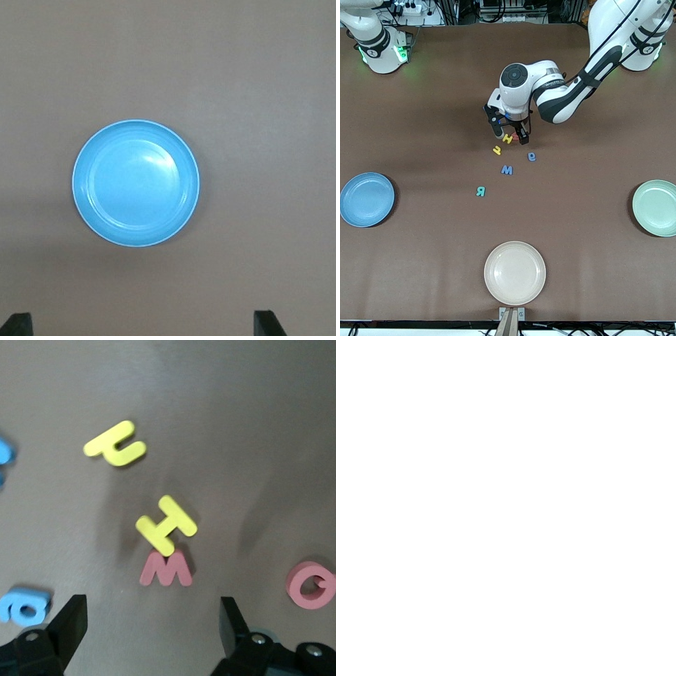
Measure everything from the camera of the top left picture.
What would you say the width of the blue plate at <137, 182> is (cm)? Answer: Probably around 19.9 cm.
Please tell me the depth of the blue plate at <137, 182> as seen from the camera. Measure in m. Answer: 0.599 m, roughly.
